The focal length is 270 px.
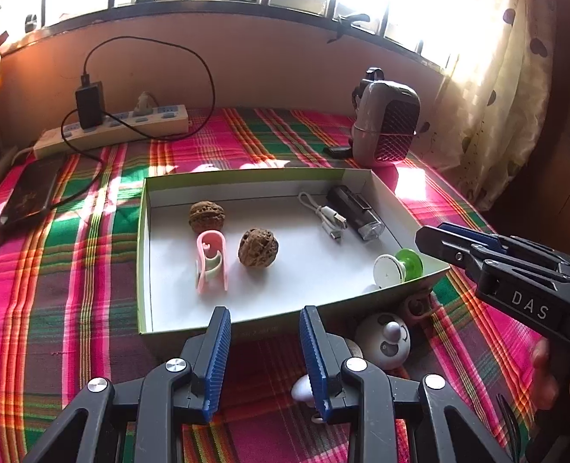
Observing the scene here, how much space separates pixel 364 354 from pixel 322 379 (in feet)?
0.331

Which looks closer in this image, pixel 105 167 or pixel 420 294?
pixel 420 294

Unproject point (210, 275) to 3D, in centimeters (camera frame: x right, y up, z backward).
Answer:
(-5.1, -3.0, -17.7)

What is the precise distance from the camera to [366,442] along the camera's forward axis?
46mm

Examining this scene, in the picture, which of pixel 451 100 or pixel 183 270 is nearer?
pixel 183 270

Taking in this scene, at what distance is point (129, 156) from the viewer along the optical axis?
0.293 meters

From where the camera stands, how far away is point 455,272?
0.250 meters

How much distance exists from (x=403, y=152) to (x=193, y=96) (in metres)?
0.382

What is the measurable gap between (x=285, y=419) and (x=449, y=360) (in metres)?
0.146

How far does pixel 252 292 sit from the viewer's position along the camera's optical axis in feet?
0.613

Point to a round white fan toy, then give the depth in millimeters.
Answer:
(383, 339), 158 millimeters

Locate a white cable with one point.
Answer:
[327,216]

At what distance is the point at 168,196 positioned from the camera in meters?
0.226

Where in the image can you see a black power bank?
(31,194)

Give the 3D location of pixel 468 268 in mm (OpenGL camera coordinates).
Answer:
(105, -19, -124)

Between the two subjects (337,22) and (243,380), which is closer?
(243,380)

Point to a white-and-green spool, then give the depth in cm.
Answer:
[395, 267], 19.1 cm

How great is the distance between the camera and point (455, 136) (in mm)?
619

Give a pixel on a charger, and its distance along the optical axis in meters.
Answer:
[90,105], 0.278 meters

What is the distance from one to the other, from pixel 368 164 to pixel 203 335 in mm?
342

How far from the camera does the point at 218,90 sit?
1.461 feet

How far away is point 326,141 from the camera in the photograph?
16.84 inches

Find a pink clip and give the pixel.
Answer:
(211, 264)
